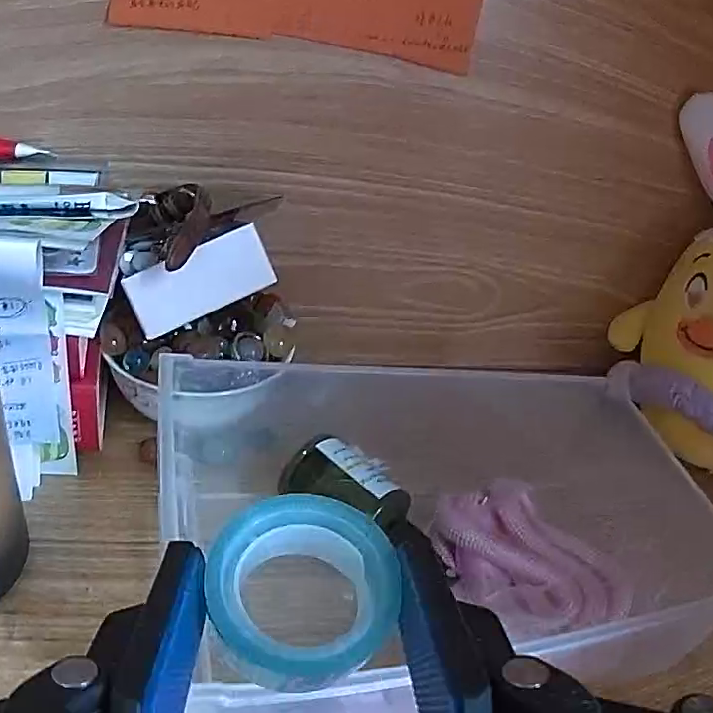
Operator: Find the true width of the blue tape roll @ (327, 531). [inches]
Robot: 1.5in
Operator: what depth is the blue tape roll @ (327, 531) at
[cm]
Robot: 12.4cm
